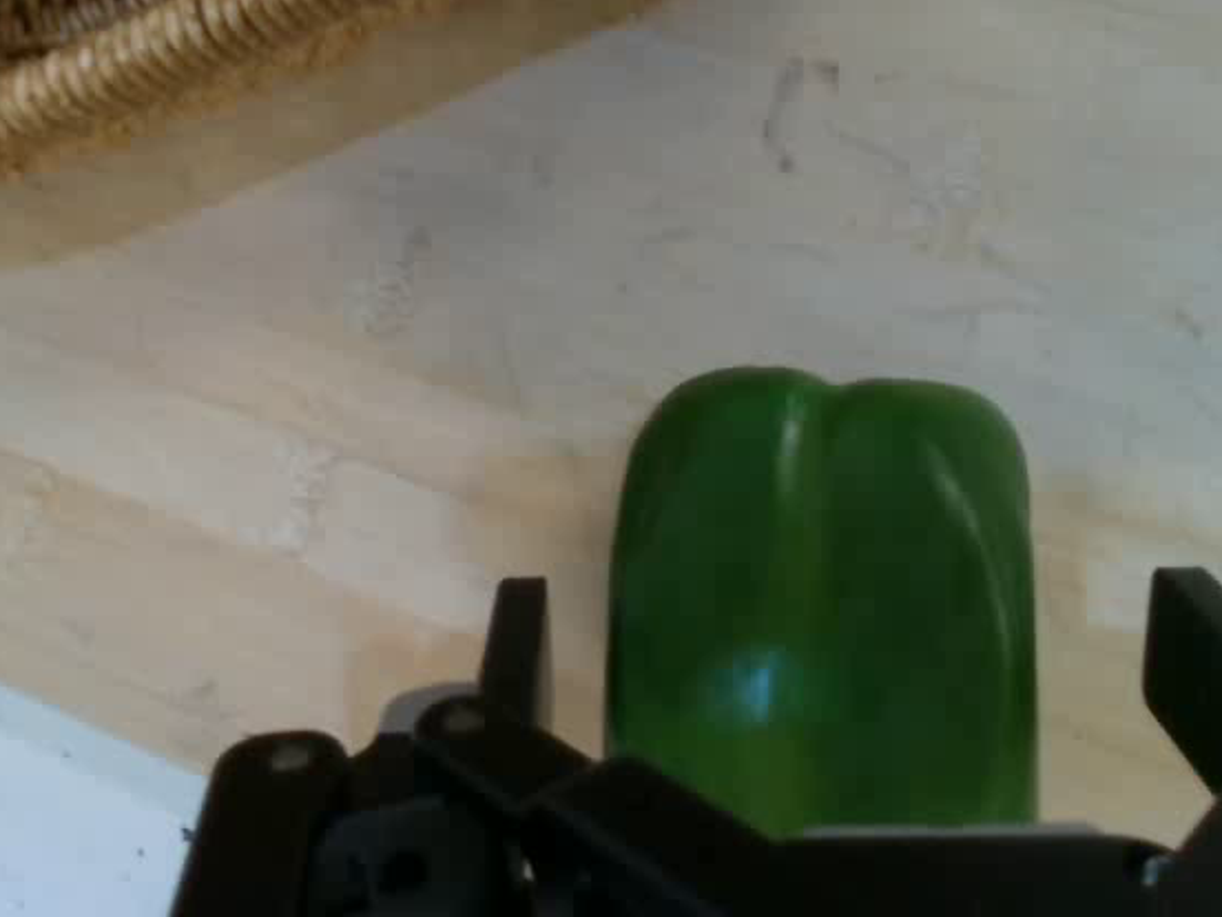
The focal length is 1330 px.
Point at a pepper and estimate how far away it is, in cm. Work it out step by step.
Pixel: (820, 663)
Opposite edges: (612, 602), (1032, 602)
Size in the image = 1032 − 612 = 420 px
Real size ≈ 5.7 cm
Distance from the camera = focal length × real size / size in the image = 1330 × 5.7 / 420 = 18.1 cm
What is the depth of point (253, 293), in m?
0.268
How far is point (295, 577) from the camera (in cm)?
25.9
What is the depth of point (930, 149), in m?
0.244
